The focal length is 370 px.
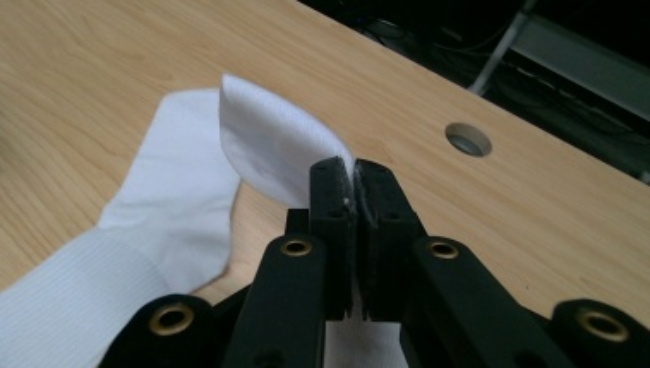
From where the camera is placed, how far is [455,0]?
1396mm

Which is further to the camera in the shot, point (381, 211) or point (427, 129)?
point (427, 129)

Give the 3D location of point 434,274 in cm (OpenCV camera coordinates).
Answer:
(2.0, 1.6, 6.7)

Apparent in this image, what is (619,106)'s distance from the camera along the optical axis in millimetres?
1173

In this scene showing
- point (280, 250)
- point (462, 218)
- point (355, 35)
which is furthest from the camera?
point (355, 35)

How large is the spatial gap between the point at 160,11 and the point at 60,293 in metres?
0.334

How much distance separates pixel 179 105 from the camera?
322mm

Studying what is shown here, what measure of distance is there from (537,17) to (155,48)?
1228 mm

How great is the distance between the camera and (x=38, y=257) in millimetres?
219

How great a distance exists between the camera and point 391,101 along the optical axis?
0.390m

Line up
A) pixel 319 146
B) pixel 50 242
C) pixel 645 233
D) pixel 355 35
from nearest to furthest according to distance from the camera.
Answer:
pixel 319 146 → pixel 50 242 → pixel 645 233 → pixel 355 35

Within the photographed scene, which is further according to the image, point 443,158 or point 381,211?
point 443,158

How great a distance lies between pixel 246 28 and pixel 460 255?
1.373ft

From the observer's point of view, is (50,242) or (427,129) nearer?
(50,242)

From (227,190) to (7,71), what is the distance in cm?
22.7

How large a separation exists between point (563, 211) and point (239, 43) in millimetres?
360

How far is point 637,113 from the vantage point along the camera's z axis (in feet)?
3.678

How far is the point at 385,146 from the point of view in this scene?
0.342 m

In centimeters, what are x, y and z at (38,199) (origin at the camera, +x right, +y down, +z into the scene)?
(-19.1, 1.0, 24.2)

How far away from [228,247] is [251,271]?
0.022m

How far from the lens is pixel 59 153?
0.267 meters

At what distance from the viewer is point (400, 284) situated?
0.084 meters

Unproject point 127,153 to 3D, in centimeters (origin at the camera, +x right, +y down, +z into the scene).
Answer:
(-15.1, -2.4, 28.0)
